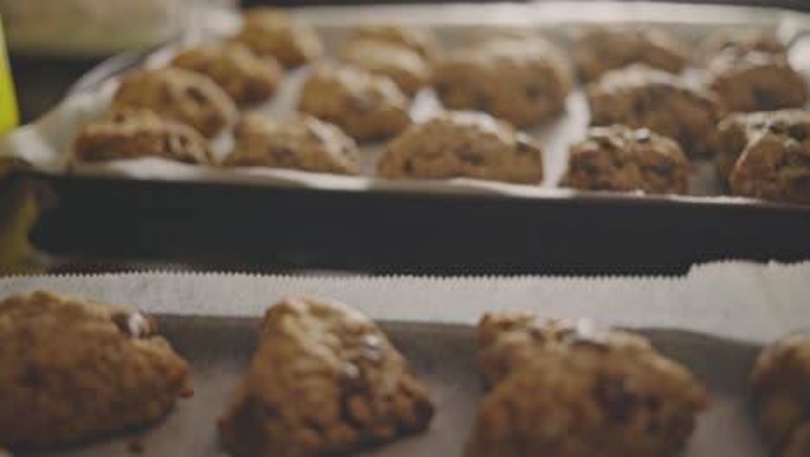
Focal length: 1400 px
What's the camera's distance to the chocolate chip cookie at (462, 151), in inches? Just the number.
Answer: 25.0
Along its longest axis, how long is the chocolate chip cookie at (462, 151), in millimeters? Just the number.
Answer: 70
